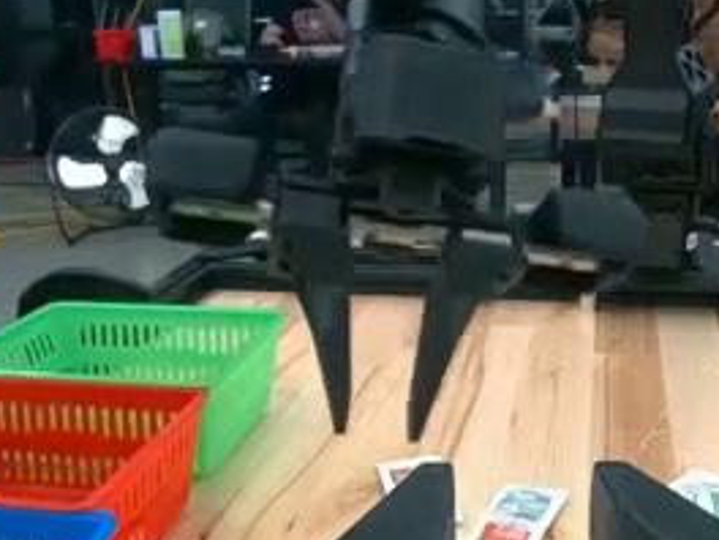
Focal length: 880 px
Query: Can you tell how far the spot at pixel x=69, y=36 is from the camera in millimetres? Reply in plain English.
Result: The range from the camera to the spot at pixel x=69, y=36 is 4706 millimetres.
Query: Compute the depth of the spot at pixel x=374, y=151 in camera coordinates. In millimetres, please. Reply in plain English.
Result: The camera sees the spot at pixel x=374, y=151 at a depth of 328 millimetres.
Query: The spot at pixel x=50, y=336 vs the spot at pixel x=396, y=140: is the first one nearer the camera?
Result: nope
